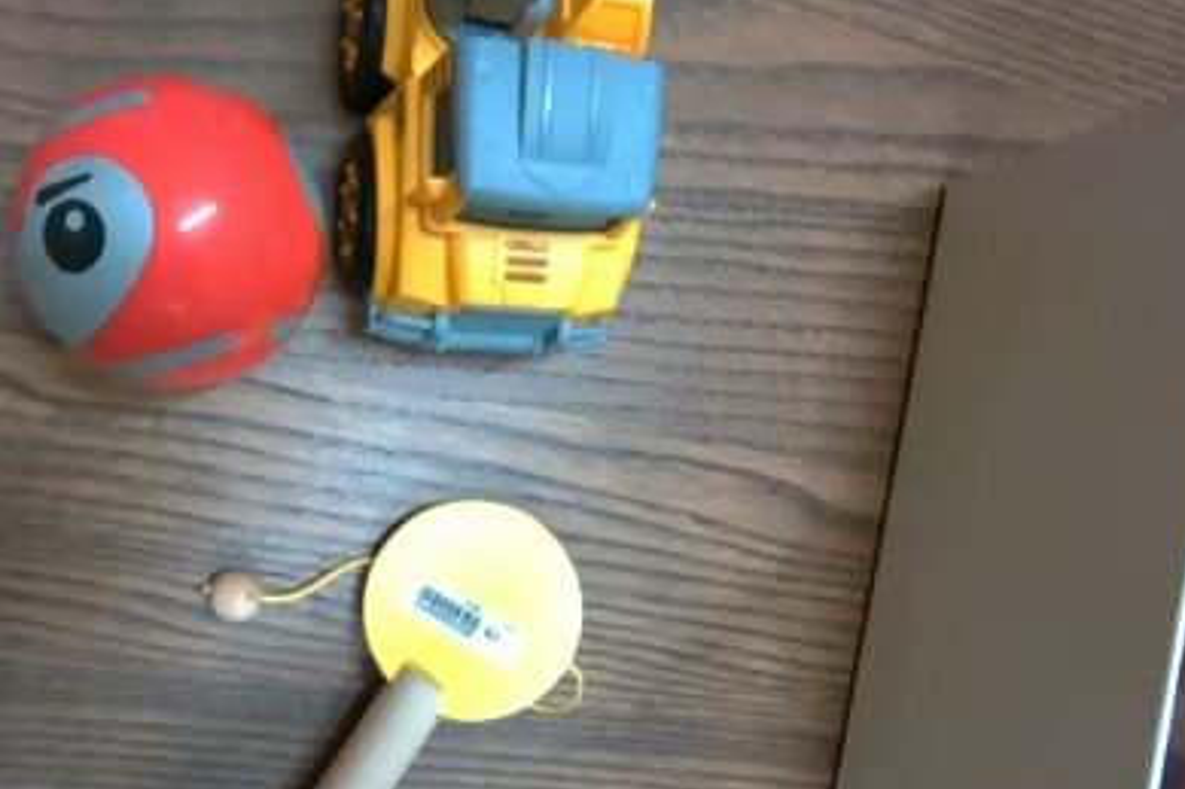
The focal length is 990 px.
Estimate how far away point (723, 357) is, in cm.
26.1
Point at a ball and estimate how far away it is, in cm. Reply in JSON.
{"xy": [169, 223], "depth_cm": 16.7}
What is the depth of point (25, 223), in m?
0.173
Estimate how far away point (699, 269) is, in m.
0.259
